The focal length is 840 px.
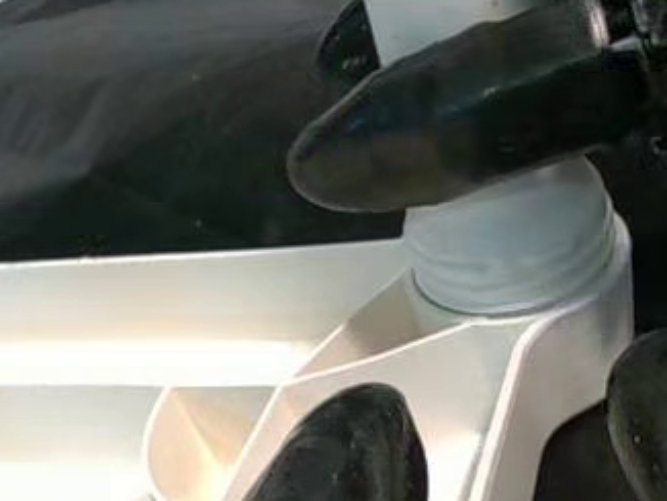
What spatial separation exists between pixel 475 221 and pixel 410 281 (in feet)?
0.099

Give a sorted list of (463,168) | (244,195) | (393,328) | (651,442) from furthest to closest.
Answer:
(244,195)
(393,328)
(463,168)
(651,442)

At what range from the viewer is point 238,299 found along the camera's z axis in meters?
0.229

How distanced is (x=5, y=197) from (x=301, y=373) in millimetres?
215

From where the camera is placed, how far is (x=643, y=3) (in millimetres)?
129

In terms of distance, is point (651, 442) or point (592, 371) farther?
point (592, 371)

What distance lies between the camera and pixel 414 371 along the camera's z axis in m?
0.169

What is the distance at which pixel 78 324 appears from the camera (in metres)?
0.252

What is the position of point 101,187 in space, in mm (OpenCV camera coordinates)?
(-86, -23, 328)

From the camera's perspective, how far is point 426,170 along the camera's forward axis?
14.9cm

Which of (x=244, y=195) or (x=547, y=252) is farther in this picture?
(x=244, y=195)

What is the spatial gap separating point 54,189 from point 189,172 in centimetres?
6.0

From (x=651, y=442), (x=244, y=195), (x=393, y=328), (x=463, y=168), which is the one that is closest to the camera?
(x=651, y=442)

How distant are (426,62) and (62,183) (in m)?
0.227

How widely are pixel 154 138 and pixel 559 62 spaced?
230 millimetres

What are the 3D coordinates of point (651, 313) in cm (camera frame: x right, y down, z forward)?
(8.2, 1.6, 20.6)

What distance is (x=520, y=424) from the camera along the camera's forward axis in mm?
158

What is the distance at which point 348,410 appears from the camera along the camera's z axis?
0.088 meters

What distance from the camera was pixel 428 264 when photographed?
18.0cm

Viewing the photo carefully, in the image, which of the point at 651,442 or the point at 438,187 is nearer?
the point at 651,442

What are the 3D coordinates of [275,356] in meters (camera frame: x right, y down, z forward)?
(-0.015, 0.028, 0.224)

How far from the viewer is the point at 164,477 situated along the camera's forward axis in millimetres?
174

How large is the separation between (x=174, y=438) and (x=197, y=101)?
193mm
